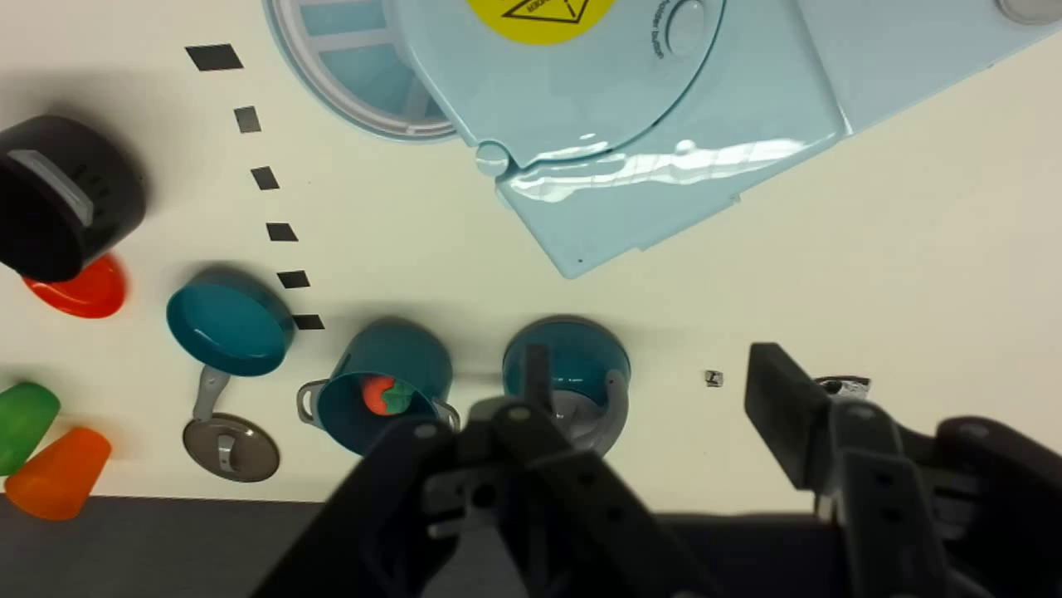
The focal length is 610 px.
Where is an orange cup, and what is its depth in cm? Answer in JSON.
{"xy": [50, 487], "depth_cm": 65.7}
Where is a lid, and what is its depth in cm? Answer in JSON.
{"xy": [230, 447], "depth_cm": 69.7}
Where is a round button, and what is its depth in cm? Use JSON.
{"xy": [687, 26], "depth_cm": 23.3}
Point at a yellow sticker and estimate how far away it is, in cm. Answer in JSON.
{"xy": [540, 27], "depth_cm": 23.9}
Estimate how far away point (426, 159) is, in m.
0.490
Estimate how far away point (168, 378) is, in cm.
65.7
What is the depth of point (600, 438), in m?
0.523
